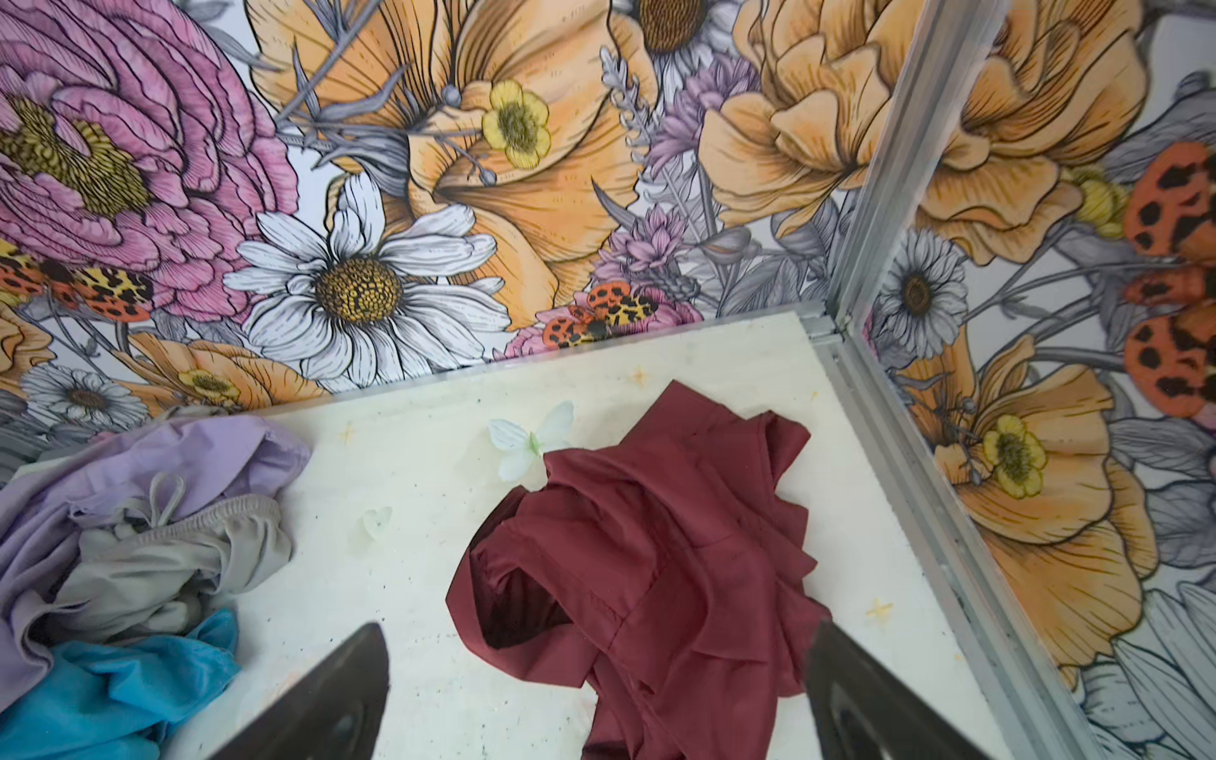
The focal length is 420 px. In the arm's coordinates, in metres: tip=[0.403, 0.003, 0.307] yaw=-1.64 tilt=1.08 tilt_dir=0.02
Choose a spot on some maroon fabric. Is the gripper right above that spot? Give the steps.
Maroon fabric: at (627, 581)
Spot straight below the gripper: (651, 691)
Offset right in the image ≈ -0.010 m
Offset up in the image ≈ 0.057 m
Image right, in the arm's axes = (cos(yaw), sin(yaw)) = (cos(-1.64), sin(-1.64)) = (-0.069, -0.998)
Image up, in the arm's axes = (-sin(yaw), cos(yaw)) = (0.998, -0.069)
Move = offset right × image right + offset up × image up = -0.010 × (-0.069, -0.998) + 0.057 × (0.998, -0.069) = (0.058, 0.006) m
Target = tip + move = (0.403, 0.003) + (0.058, 0.006) = (0.461, 0.009) m
Length of the move = √(0.058² + 0.006²) = 0.058 m
Lined up (within 0.02 m)? 0.058 ≥ 0.02, so no
